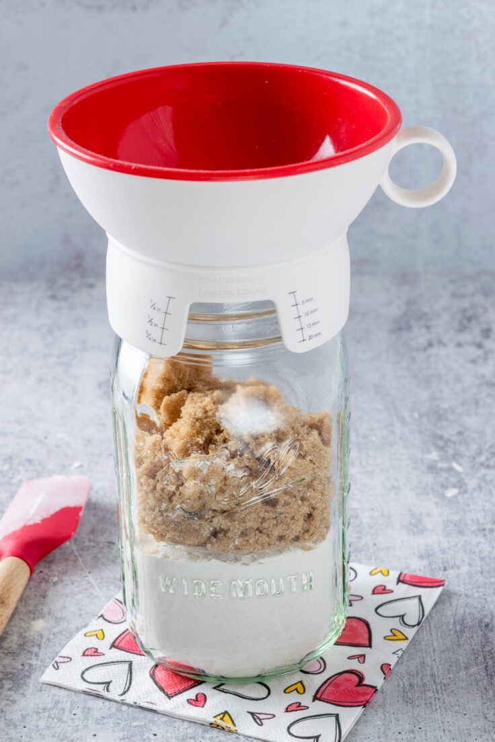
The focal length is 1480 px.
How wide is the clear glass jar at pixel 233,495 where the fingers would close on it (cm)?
9.5cm
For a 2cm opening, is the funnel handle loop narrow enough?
nope
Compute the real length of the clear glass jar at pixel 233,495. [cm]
15.8cm
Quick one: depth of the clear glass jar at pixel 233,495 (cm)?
60.8cm
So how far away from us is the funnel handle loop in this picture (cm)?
59.8cm
